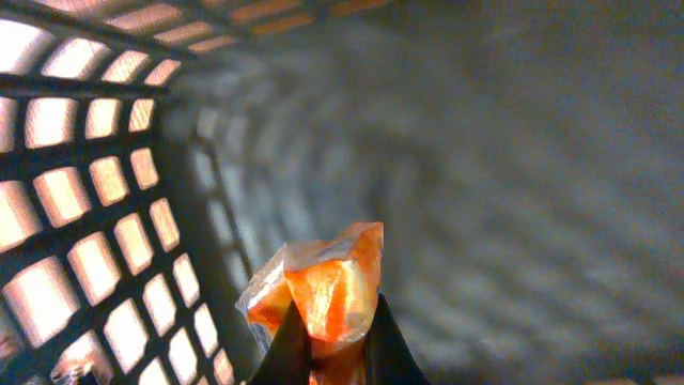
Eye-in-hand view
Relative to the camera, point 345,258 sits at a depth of 82mm.
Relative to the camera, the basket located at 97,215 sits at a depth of 151mm.
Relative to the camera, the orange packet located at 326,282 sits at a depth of 80mm.
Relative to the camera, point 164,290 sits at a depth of 182mm.
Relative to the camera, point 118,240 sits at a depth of 160mm.
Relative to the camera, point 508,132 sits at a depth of 180mm.
